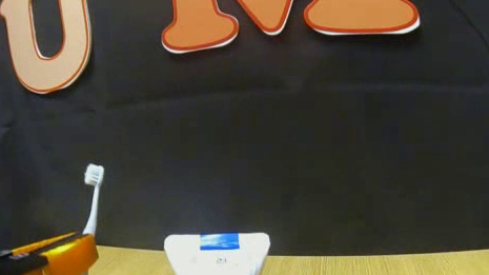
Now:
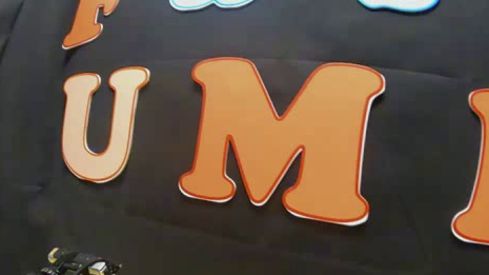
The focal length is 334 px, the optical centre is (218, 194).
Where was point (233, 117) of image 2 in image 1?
out of view
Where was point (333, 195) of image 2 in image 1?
[368, 2]
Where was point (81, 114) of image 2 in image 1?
[25, 26]
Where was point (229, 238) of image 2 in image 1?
[250, 90]
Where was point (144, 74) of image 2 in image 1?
out of view
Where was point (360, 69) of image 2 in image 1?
out of view
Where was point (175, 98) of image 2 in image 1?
out of view
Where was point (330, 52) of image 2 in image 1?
out of view
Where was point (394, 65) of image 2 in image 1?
out of view
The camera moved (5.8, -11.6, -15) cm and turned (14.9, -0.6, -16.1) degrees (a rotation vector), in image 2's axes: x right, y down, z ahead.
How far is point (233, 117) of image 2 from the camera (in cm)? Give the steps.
Same point in image 1: out of view, so can't triangulate
Estimated depth ~ 59.1 cm
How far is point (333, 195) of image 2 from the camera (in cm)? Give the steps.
Same point in image 1: (368, 2)
Lens distortion: too large to triangulate
Estimated depth ~ 52.0 cm
